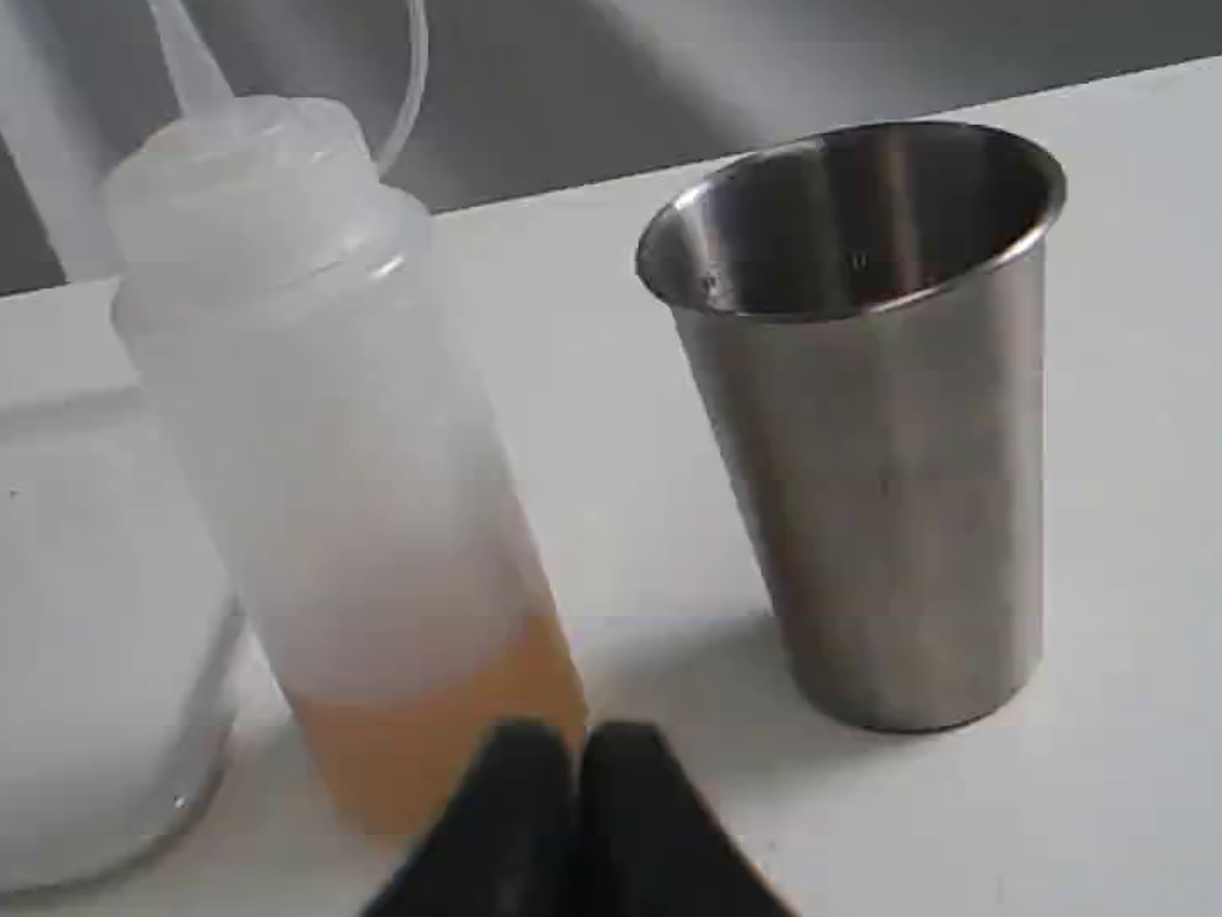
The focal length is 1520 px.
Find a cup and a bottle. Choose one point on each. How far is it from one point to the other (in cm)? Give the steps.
Cup: pixel (881, 429), depth: about 30.7 cm
Bottle: pixel (337, 429), depth: about 31.7 cm
Gap in the image plane: about 11.1 cm
Depth gap = 31.7 - 30.7 = 1.0 cm
Total distance = sqrt(gap in the image plane^2 + depth gap^2) = sqrt(11.1^2 + 1.0^2) = 11.1 cm
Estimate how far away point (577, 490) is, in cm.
49.9
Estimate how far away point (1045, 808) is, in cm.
34.7
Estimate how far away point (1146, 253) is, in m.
0.543
